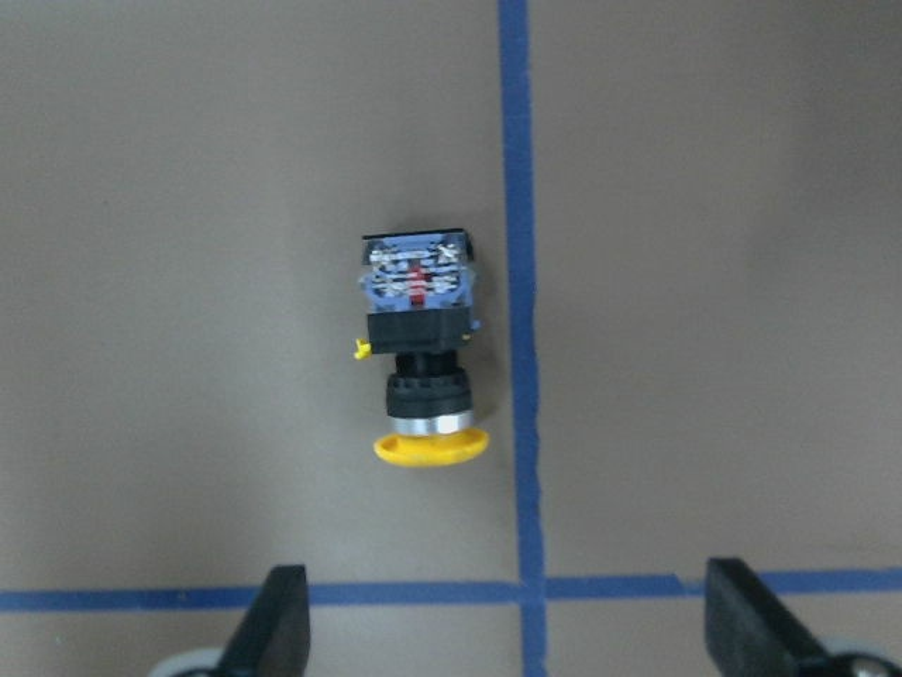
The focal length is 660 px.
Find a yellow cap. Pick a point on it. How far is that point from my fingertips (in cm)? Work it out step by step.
Where the fingertips would meet: pixel (502, 576), depth ~ 16.0 cm
Yellow cap: pixel (399, 450), depth ~ 21.5 cm
Ahead = object depth - fingertip depth = 21.5 - 16.0 = 5.5 cm
Right of the fingertips ~ -3.0 cm
Down from the fingertips ~ -2.2 cm
Total distance = sqrt(ahead**2 + right**2 + down**2) = sqrt(5.5**2 + (-3.0)**2 + (-2.2)**2) = 6.6 cm
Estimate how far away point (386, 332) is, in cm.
20.7
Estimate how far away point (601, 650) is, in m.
0.250
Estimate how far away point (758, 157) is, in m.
0.213
